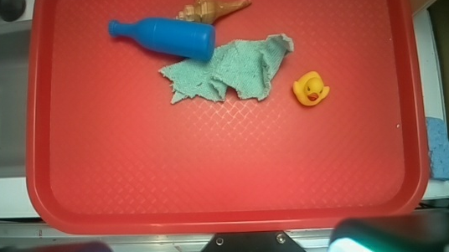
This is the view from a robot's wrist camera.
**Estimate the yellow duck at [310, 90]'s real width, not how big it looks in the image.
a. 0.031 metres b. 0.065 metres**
a

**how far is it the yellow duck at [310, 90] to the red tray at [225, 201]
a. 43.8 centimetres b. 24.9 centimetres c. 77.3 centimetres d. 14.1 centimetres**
d

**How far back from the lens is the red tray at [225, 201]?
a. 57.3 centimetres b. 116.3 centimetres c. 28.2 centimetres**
c

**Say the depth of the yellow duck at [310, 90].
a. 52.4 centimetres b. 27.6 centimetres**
b

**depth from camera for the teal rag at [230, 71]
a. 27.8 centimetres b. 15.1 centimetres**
a

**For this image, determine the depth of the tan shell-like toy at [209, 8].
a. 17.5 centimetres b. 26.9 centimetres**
b

